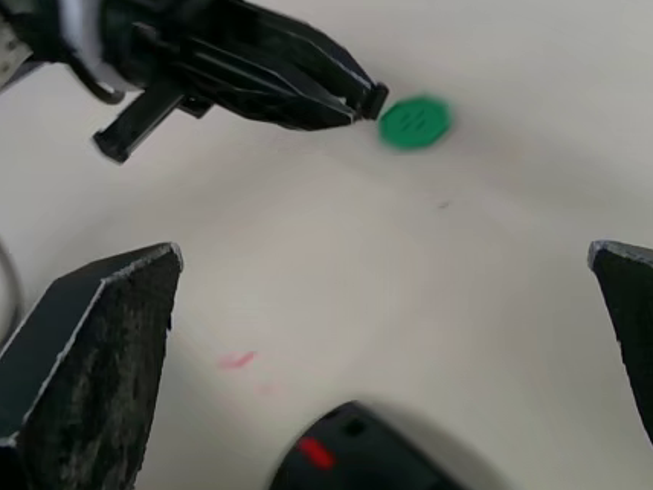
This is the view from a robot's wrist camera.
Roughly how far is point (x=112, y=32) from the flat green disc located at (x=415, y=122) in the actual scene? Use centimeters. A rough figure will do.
21 centimetres
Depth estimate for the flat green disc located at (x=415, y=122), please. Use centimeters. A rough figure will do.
38 centimetres
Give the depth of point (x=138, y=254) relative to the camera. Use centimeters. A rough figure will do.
9 centimetres
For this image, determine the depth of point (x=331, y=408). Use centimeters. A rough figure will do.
27 centimetres
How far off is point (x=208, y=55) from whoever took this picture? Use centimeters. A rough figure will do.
22 centimetres
